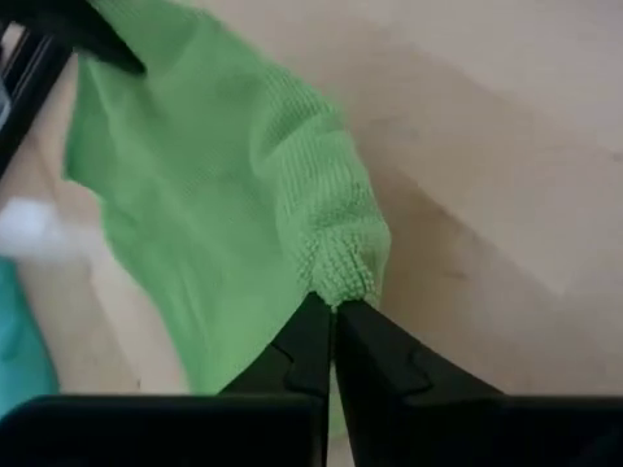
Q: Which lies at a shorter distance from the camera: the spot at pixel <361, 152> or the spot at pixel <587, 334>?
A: spot at pixel <587, 334>
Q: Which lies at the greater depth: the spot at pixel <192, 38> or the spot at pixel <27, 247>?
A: spot at pixel <27, 247>
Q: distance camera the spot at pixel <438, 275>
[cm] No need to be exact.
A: 17
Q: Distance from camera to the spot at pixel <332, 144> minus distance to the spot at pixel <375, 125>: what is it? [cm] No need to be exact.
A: -6
